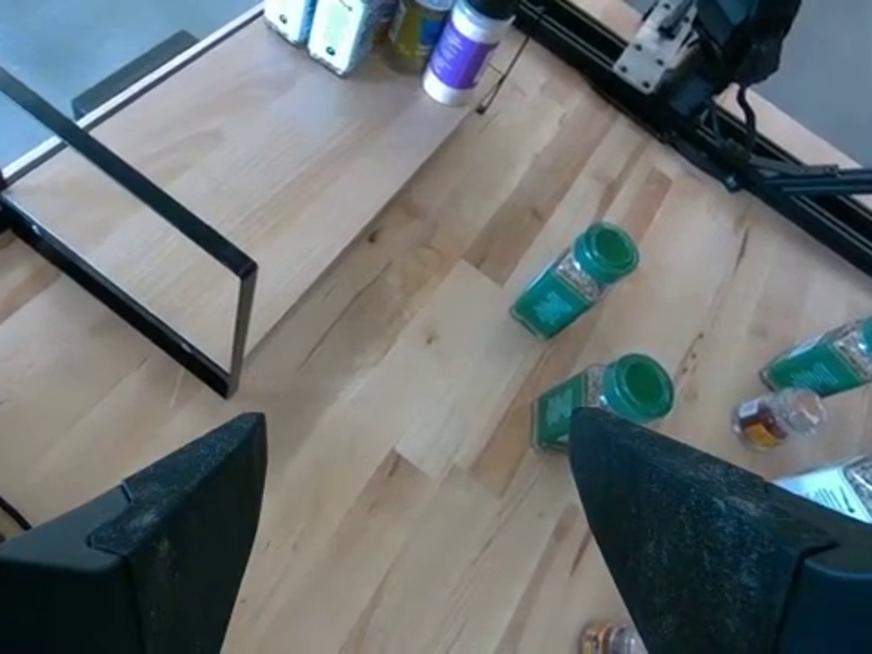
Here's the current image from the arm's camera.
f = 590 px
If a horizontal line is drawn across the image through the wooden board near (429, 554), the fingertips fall above it.
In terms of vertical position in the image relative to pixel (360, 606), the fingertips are further up.
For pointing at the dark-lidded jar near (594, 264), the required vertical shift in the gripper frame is down.
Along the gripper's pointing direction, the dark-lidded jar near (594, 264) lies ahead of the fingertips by 0.308 m.
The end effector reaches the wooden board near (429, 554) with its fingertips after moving 0.038 m to the right, 0.225 m down and 0.230 m forward.
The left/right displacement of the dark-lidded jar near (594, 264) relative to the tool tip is 0.155 m to the right.
